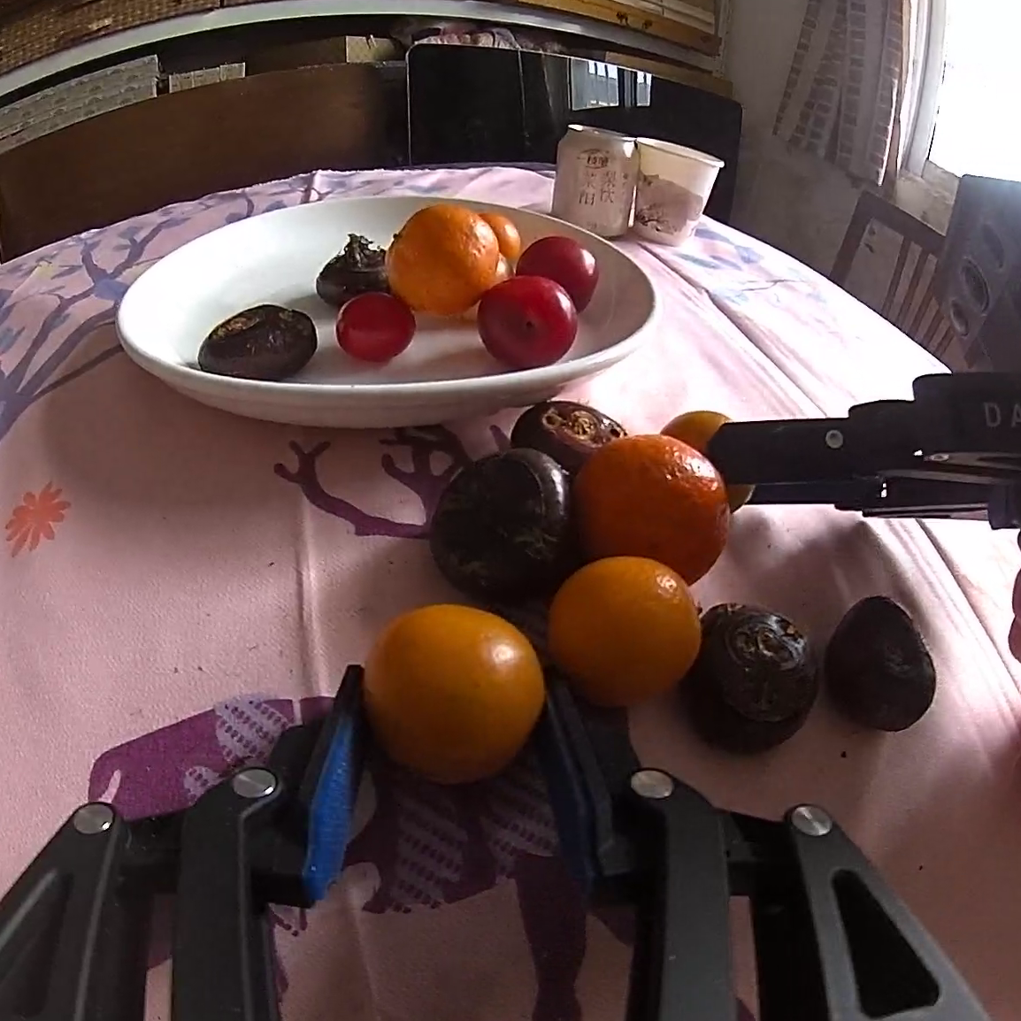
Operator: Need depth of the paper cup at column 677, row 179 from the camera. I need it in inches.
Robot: Close to 12.8 in.
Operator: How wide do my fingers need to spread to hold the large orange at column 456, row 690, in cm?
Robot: Approximately 3.5 cm.
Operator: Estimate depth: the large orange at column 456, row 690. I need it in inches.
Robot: 3.8 in.
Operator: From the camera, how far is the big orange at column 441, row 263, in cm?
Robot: 18.0 cm.
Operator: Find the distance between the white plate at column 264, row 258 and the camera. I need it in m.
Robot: Close to 0.278 m.
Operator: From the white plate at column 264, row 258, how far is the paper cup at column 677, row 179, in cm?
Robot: Roughly 31.2 cm.
